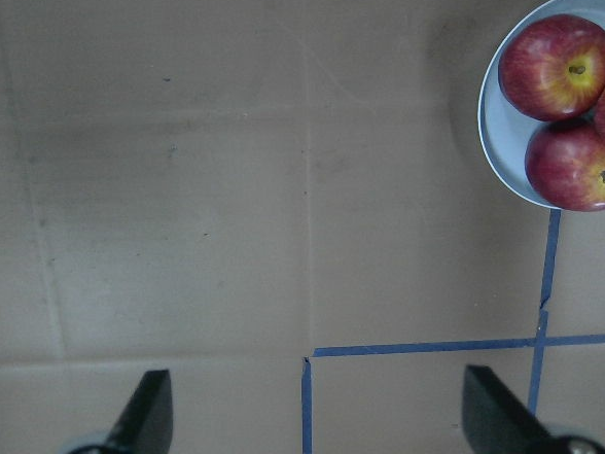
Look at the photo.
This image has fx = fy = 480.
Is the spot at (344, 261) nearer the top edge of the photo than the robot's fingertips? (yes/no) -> yes
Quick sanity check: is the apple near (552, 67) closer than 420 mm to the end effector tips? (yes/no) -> yes
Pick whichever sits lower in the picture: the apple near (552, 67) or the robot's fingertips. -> the robot's fingertips
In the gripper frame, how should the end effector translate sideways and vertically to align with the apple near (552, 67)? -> 184 mm to the right, 140 mm up
